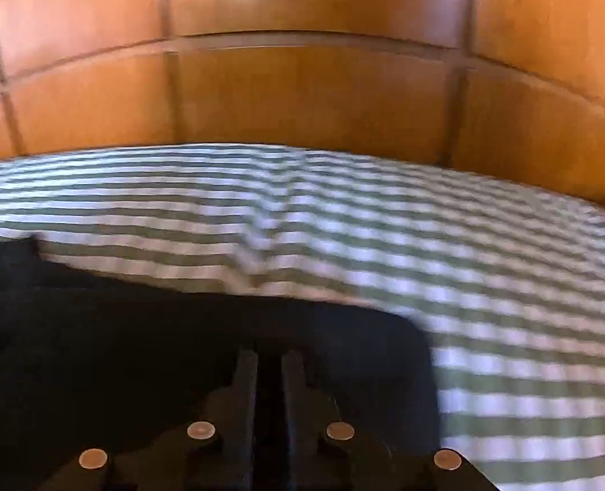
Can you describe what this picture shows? A dark gripper is over a black item lying on a green-and-white checked cloth, with a brown panelled surface behind it.
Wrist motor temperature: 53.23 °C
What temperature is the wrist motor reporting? The wrist motor is reporting 53.23 °C.
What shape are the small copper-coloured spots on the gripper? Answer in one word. Round
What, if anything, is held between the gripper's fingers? Nothing can be seen held between the gripper's fingers, though they are over something black.
What's the z-distance of the point at x=544, y=266 from the camera? Tell me briefly. Roughly 0.288 m.
Could you estimate how far the checked sheet near x=496, y=300 is from the camera? Tell me briefly. Approximately 0.247 m.
